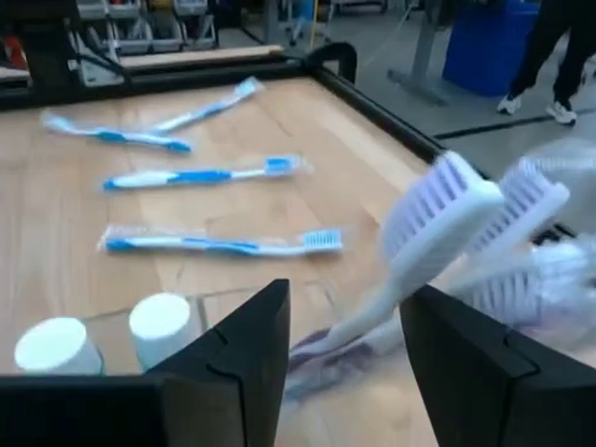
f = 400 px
Say the depth of pixel <40, 87>.
~50.6 cm

Distance from camera to pixel <308, 124> minus distance to pixel <278, 292>: what is it?
~41.2 cm

Looking from the camera, how much further away is pixel <308, 152> than pixel <395, 296>?
~35.2 cm

